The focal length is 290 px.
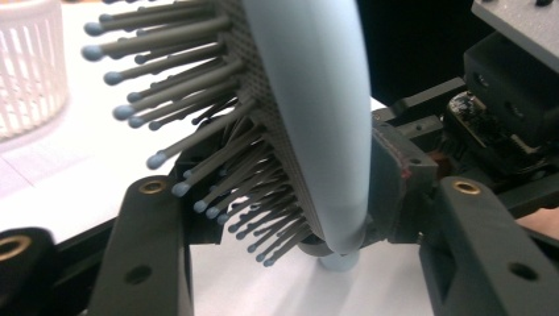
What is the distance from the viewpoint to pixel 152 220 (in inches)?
2.57

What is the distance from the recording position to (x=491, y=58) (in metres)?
0.122

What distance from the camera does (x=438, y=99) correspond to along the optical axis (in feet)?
0.490

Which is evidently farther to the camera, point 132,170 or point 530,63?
point 132,170

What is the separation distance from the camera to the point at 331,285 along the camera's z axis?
216 millimetres

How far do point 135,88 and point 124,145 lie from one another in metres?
0.077

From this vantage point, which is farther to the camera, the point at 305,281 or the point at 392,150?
the point at 305,281

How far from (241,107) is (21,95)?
197 mm

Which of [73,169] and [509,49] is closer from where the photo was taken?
[509,49]

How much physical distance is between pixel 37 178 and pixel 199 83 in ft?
0.635

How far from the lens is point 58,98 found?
221mm

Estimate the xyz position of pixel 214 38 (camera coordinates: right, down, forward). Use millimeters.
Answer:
(-15, -28, 66)

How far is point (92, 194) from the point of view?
0.196m

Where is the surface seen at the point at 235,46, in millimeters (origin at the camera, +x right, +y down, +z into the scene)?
(-10, -25, 63)

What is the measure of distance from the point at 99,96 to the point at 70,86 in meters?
0.026

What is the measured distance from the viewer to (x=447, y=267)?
7.0 centimetres

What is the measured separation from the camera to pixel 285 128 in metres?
0.069

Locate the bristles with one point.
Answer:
(203, 138)
